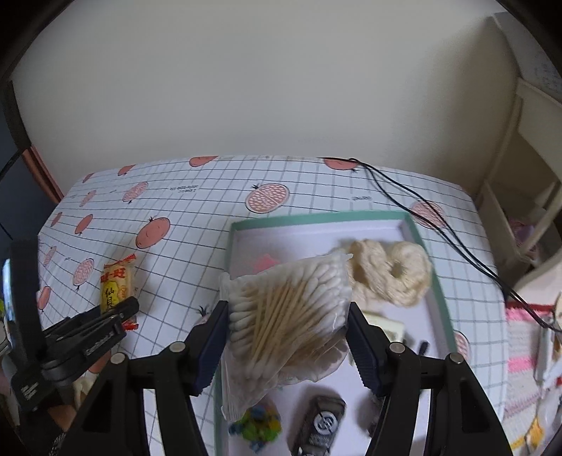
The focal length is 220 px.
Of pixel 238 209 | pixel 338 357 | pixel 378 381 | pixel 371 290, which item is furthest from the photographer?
pixel 238 209

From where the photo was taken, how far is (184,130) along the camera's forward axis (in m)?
0.447

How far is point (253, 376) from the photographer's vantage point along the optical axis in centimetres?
8.8

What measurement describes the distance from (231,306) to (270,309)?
24mm

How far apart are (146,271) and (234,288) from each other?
22.4 cm

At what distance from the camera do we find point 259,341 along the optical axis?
0.096m

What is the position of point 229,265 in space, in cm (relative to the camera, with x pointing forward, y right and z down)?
(25.1, -6.1, 4.4)

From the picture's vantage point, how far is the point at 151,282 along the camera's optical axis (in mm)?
252

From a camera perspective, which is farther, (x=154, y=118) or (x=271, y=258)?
(x=154, y=118)

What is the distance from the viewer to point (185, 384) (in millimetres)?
57

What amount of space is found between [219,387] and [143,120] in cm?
61.6

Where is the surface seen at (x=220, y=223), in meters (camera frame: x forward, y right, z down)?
(0.307, -0.087, -0.007)

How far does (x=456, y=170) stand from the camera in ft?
1.141

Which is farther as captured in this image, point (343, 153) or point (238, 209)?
point (343, 153)

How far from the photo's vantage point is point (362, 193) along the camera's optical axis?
0.320 meters

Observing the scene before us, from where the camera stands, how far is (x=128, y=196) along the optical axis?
402 mm

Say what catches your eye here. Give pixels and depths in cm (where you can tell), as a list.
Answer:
- black cable [440,224]
- green-rimmed tray [436,281]: 18.2 cm
- dark small pack [321,422]: 11.4 cm

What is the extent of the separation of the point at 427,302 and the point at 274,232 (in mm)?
204
